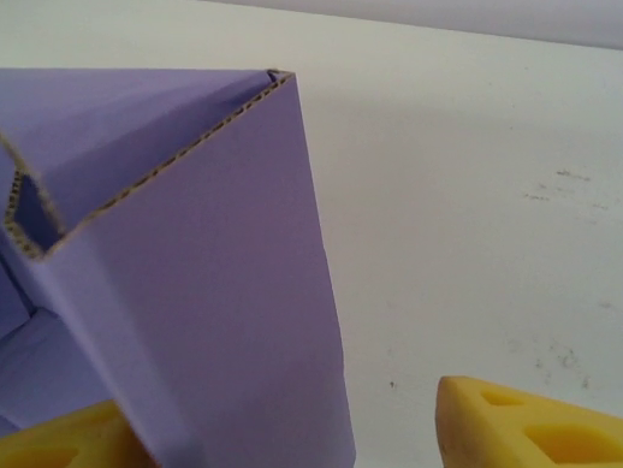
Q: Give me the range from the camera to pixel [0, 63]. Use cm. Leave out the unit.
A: 51.9
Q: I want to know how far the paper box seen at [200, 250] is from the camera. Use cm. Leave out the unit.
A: 6.6
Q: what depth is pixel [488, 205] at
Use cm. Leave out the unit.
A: 33.8
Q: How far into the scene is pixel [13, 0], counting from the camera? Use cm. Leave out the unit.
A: 58.6
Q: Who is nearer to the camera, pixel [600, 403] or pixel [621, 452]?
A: pixel [621, 452]
